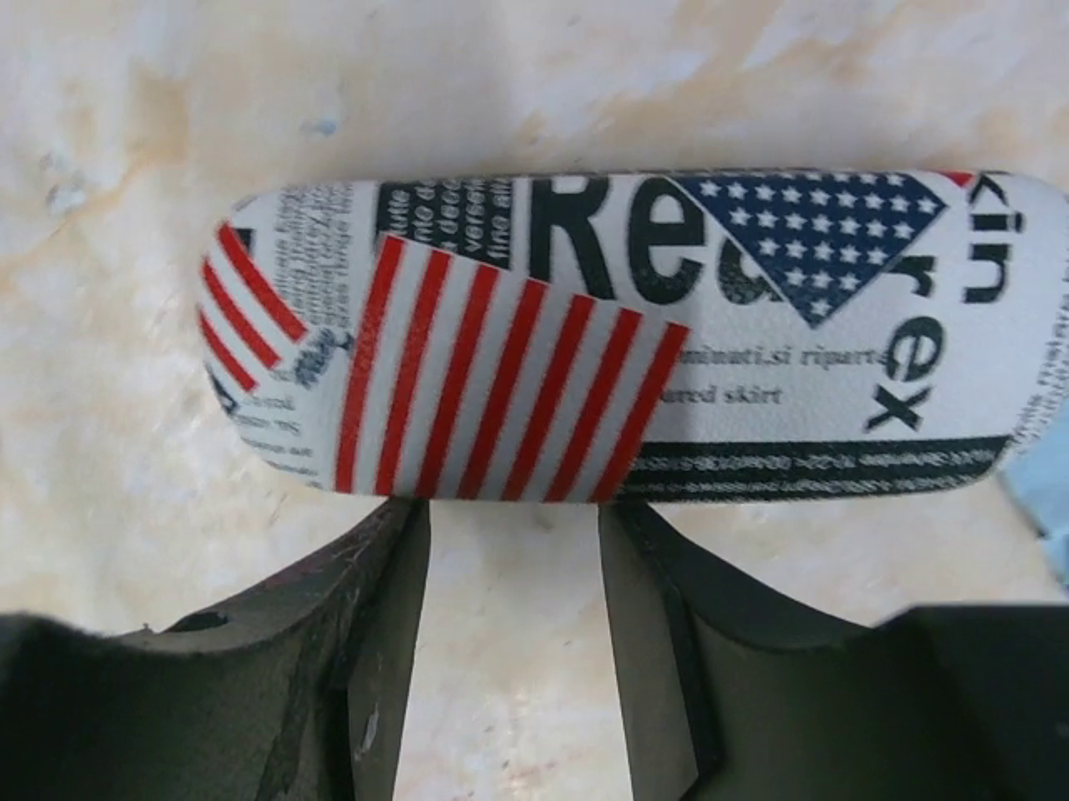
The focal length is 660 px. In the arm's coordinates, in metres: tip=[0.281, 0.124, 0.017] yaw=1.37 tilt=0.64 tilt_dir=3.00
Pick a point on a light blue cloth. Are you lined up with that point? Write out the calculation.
Light blue cloth: pixel (1038, 479)
Going straight down, the gripper lands at: (519, 484)
Error right in the image ≈ 0.115 m
Error up in the image ≈ 0.006 m
Image right, in the arm's axes = (cos(yaw), sin(yaw)) = (cos(1.37), sin(1.37)) = (0.199, 0.980)
Image up, in the arm's axes = (-sin(yaw), cos(yaw)) = (-0.980, 0.199)
Move = error right × image right + error up × image up = 0.115 × (0.199, 0.980) + 0.006 × (-0.980, 0.199) = (0.017, 0.114) m
Target = tip + move = (0.281, 0.124) + (0.017, 0.114) = (0.298, 0.238) m
Length of the move = √(0.017² + 0.114²) = 0.115 m
Lined up (within 0.02 m)? 0.115 ≥ 0.02, so no
